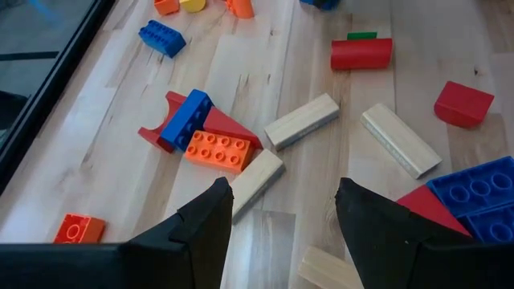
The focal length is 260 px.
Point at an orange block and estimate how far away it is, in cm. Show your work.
Pixel: (220, 152)
Opposite edges: (189, 144), (250, 159)
Apparent span = √((250 - 189)² + (159 - 144)²) = 63 px
True span ≈ 6.7 cm
Distance = focal length · true span / apparent span = 260 · 6.7 / 63 = 27.7 cm
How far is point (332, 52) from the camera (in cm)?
28.0
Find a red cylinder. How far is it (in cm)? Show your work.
Pixel: (365, 53)
Opposite edges: (331, 55), (391, 52)
Apparent span = √((391 - 331)² + (55 - 52)²) = 60 px
True span ≈ 6.0 cm
Distance = focal length · true span / apparent span = 260 · 6.0 / 60 = 26.0 cm
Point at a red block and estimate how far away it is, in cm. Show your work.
Pixel: (463, 103)
Opposite edges: (455, 125), (469, 87)
Apparent span = √((469 - 455)² + (125 - 87)²) = 40 px
True span ≈ 3.5 cm
Distance = focal length · true span / apparent span = 260 · 3.5 / 40 = 22.8 cm
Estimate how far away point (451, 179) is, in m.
0.20
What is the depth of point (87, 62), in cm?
40.4
